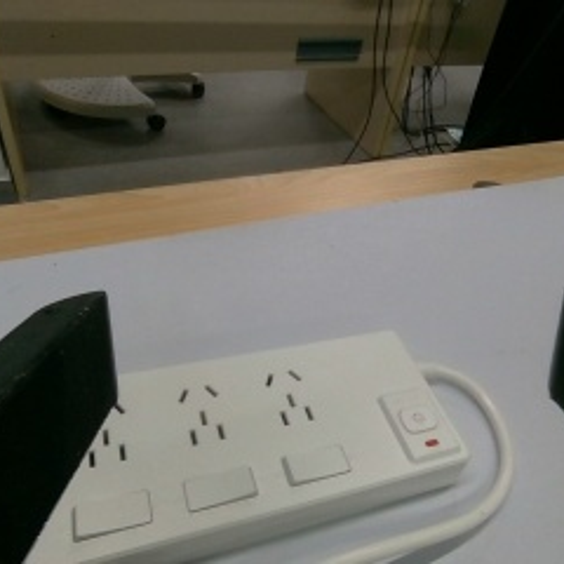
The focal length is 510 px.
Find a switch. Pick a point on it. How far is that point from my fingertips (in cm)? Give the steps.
Where the fingertips would meet: pixel (326, 311), depth ≈ 11.2 cm
Switch: pixel (219, 487), depth ≈ 21.5 cm
Forward = object depth - fingertip depth = 21.5 - 11.2 = 10.3 cm
Right of the fingertips ≈ -3.5 cm
Down from the fingertips ≈ 8.1 cm
Total distance = √(forward² + right² + down²) = √(10.3² + (-3.5)² + 8.1²) = 13.6 cm
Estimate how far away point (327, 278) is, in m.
0.365
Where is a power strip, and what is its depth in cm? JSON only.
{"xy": [257, 445], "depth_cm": 23.3}
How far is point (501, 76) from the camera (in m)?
1.338
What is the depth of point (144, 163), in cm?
157.8
